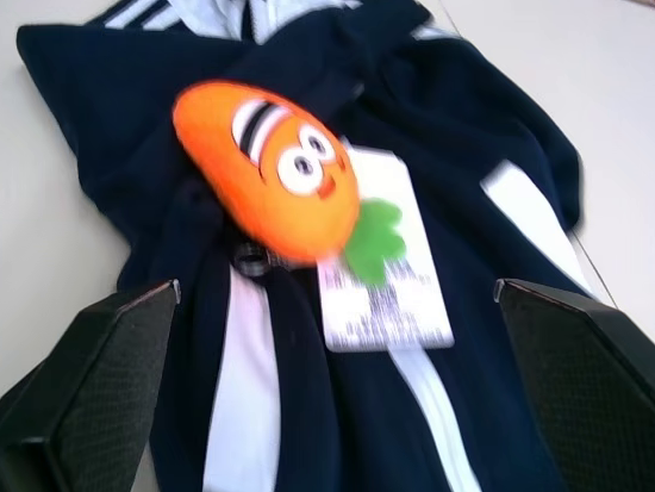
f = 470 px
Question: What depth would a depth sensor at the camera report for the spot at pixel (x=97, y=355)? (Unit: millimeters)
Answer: 64 mm

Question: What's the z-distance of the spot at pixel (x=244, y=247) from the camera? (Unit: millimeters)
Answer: 190 mm

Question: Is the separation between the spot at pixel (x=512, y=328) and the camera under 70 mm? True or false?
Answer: false

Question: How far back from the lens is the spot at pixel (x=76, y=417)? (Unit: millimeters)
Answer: 58 mm

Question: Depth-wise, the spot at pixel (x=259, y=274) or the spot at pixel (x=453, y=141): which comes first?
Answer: the spot at pixel (x=259, y=274)

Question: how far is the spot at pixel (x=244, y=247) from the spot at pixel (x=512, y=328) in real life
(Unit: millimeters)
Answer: 117 mm

